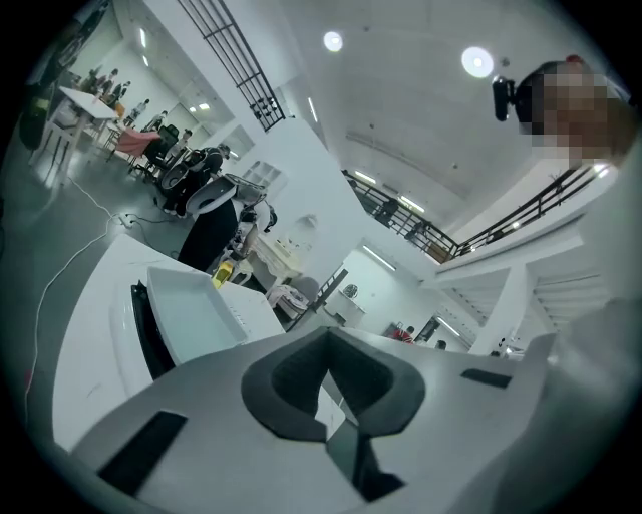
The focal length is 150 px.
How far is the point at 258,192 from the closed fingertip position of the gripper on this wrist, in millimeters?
1356

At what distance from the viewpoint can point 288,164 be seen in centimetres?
290.6

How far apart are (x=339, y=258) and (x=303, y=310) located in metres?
0.950

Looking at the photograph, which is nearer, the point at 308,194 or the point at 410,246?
the point at 308,194

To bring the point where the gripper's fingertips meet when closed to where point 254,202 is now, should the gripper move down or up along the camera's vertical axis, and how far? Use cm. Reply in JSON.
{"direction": "up", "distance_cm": 51.5}

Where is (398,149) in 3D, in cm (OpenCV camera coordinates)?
(276.9, -392.1, 461.9)

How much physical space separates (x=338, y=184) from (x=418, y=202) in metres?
5.431

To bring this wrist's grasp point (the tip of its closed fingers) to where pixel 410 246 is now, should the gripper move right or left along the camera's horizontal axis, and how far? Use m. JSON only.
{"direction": "right", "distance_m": 2.156}

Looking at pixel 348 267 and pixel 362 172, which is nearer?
pixel 348 267

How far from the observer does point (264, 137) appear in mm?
3357

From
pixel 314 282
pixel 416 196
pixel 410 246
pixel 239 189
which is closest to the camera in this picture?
pixel 239 189

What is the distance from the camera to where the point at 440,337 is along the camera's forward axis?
4.703 metres

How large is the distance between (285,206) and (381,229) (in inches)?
99.61

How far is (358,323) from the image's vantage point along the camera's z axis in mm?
4169

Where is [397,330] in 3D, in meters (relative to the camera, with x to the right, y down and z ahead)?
(2.208, 2.280, 4.007)

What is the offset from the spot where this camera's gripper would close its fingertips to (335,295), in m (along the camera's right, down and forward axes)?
(0.341, 1.176, 4.346)

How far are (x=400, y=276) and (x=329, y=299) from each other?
7.629 ft

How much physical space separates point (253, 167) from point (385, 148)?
16.483 feet

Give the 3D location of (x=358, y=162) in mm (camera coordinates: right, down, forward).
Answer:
(1678, -4494, 6593)

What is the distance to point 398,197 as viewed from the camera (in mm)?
6384

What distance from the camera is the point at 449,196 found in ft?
14.925

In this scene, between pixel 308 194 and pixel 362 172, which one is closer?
pixel 308 194

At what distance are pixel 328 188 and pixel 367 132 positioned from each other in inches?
178.02

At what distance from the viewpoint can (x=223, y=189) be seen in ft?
3.546

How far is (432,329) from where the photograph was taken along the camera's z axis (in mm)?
5088

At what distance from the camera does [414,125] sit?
135.52 inches

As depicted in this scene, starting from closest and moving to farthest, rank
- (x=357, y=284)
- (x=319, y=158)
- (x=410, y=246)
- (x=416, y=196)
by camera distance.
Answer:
(x=319, y=158), (x=410, y=246), (x=357, y=284), (x=416, y=196)
